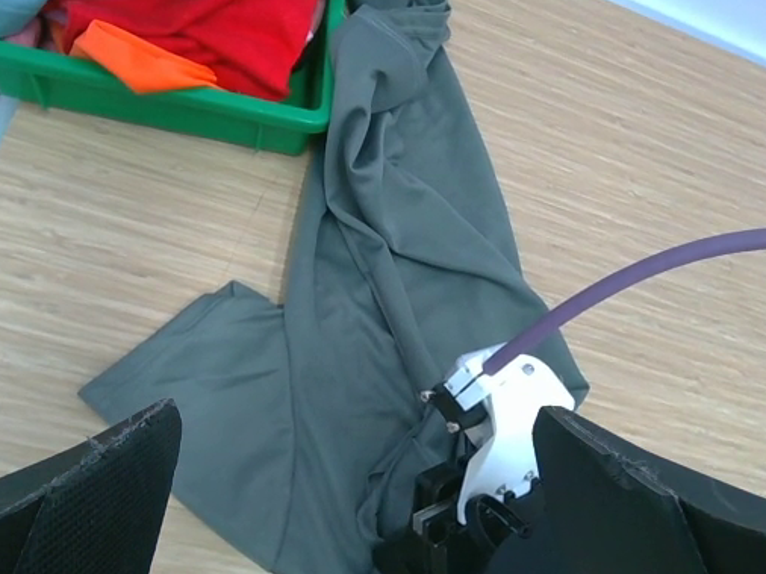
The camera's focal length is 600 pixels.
Out of the green plastic basket @ (49, 79) and the grey fabric @ (311, 433), the one positioned closer to the gripper's fingertips is the grey fabric.
Increasing the gripper's distance from the red shirt @ (244, 29) requires a lateral move to the right.
Considering only the image's vertical axis, the way the grey fabric @ (311, 433) lies from the red shirt @ (244, 29) is down.
